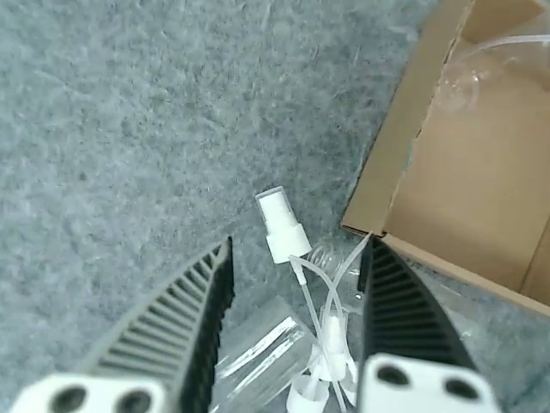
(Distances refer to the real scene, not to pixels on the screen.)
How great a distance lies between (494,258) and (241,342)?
0.18 m

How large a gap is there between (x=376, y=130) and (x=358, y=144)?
16 mm

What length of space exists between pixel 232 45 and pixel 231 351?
0.591 ft

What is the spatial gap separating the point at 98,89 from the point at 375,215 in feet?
0.54

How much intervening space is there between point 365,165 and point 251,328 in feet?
0.41

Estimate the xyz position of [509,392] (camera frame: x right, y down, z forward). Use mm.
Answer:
(170, 133, 279)

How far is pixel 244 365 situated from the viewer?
22.9cm

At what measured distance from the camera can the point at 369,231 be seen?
20.7cm

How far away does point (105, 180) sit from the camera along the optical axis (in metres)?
0.21

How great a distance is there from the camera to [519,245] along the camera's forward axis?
10.94 inches

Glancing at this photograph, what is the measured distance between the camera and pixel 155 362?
8.2cm

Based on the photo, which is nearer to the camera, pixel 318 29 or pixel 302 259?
pixel 302 259

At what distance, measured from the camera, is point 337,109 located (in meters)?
0.24

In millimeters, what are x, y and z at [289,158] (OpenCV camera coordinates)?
(9, -30, 238)

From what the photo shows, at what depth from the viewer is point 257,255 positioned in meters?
0.23

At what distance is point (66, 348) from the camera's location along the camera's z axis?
8.30 inches

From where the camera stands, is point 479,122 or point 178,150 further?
point 479,122

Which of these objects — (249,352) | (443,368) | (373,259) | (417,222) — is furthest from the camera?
(417,222)

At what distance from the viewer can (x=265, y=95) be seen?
234mm

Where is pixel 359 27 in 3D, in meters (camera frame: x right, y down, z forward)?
(0.055, -0.115, 0.248)

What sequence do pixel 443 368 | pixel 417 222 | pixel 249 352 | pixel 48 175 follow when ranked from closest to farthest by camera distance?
1. pixel 443 368
2. pixel 48 175
3. pixel 249 352
4. pixel 417 222

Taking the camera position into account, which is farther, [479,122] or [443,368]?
[479,122]

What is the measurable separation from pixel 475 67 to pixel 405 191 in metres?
0.10
